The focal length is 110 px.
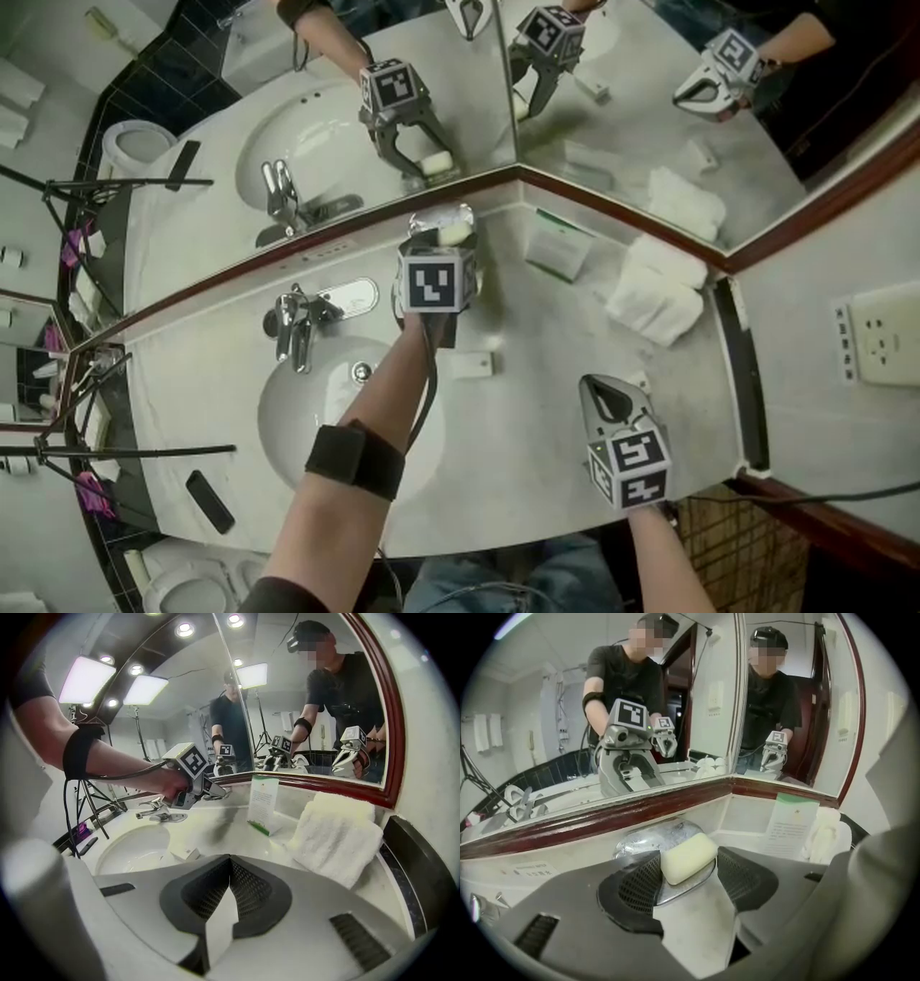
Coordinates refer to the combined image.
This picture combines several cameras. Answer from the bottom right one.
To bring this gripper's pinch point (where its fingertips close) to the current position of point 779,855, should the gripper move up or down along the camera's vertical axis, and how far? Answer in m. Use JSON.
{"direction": "down", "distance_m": 0.052}

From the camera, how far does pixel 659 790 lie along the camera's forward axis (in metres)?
0.130

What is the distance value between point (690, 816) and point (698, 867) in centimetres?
9.0

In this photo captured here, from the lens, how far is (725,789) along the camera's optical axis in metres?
0.184

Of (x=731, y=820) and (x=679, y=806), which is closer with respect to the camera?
(x=679, y=806)

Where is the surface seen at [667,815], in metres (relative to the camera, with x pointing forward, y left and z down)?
(0.141, 0.027, 0.027)

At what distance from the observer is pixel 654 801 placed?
4.99 inches

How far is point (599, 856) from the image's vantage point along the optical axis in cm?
11.4

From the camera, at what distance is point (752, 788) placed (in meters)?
0.183

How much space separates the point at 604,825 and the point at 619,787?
0.262ft

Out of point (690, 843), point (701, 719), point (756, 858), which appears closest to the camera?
point (756, 858)

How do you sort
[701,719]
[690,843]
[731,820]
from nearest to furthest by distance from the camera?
[690,843] → [731,820] → [701,719]

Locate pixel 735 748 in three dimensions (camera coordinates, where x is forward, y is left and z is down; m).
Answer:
(0.163, -0.079, -0.079)

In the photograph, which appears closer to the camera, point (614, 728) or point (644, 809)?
point (644, 809)

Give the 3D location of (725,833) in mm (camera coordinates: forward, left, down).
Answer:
(240, -91, 89)

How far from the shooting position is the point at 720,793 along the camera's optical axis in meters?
0.182

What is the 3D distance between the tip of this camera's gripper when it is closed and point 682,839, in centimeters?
2.4

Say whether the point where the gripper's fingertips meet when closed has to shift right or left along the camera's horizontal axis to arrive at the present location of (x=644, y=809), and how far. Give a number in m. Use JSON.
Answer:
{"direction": "left", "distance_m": 0.059}

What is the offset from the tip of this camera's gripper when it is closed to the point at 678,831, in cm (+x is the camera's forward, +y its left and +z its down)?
(2.7, 2.0, -0.6)

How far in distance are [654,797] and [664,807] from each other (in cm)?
1.8

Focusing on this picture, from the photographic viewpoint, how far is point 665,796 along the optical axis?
0.436 ft

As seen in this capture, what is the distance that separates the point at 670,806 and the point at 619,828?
6.8 cm

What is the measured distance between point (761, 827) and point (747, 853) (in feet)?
0.612

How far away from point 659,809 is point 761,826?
0.738ft

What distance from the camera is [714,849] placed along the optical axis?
0.098 metres

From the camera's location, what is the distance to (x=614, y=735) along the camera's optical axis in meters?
0.152
